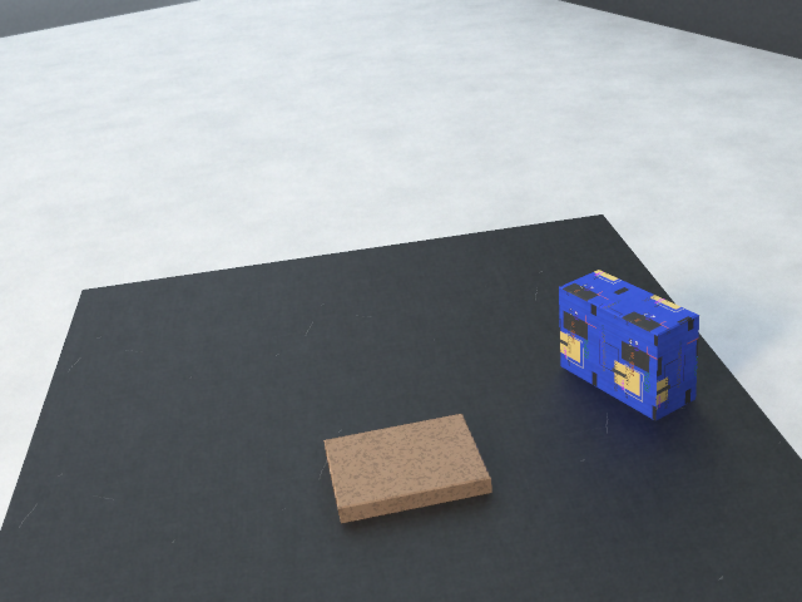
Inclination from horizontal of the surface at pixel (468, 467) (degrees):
0
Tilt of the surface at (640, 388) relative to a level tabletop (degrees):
90
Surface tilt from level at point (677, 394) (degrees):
90
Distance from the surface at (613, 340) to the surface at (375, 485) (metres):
0.167
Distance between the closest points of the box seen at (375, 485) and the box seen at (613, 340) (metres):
0.087
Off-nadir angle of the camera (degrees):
62
